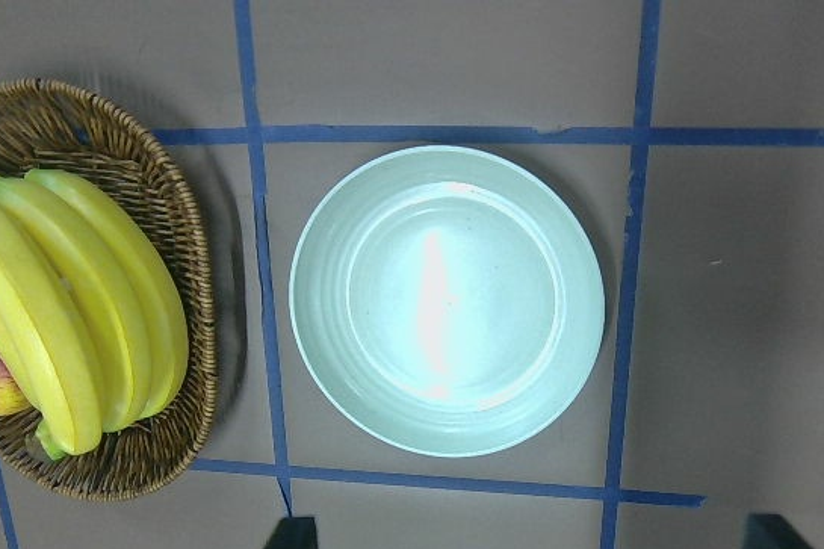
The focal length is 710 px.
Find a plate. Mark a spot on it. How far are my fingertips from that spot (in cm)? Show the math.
Where the fingertips would meet: pixel (527, 533), depth ≈ 15.9 cm
Plate: pixel (446, 288), depth ≈ 44.9 cm
Ahead = object depth - fingertip depth = 44.9 - 15.9 = 29.0 cm
Right of the fingertips ≈ -3.1 cm
Down from the fingertips ≈ -8.5 cm
Distance = √(ahead² + right² + down²) = √(29.0² + (-3.1)² + (-8.5)²) = 30.4 cm
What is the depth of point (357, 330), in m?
0.464
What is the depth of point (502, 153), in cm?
42.5
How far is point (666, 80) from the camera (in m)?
0.401
